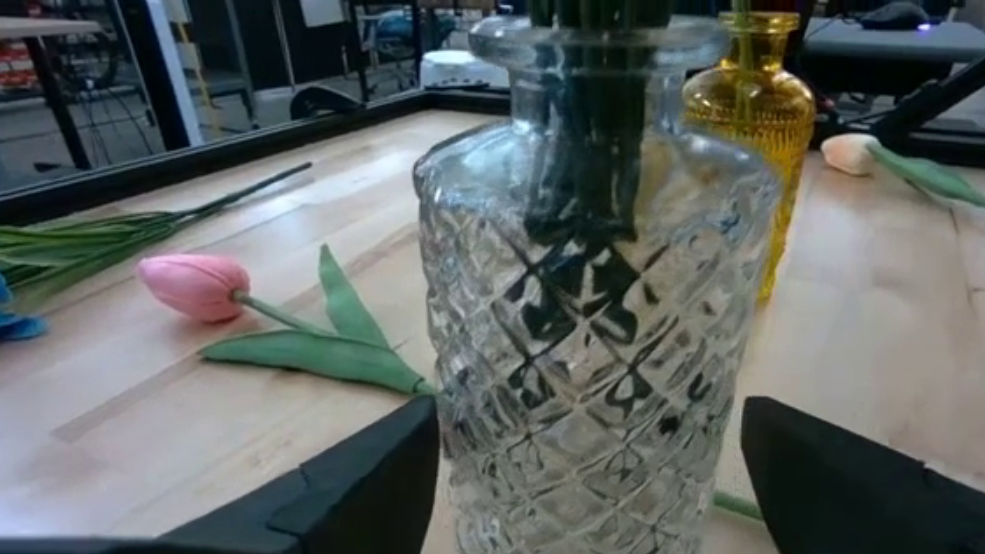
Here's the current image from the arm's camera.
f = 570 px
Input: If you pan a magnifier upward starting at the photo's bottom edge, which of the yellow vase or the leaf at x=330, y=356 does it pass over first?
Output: The leaf.
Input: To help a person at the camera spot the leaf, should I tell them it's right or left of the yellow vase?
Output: Left.
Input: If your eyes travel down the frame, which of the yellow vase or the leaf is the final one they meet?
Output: The leaf.
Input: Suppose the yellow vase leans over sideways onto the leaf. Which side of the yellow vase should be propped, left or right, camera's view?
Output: Left.
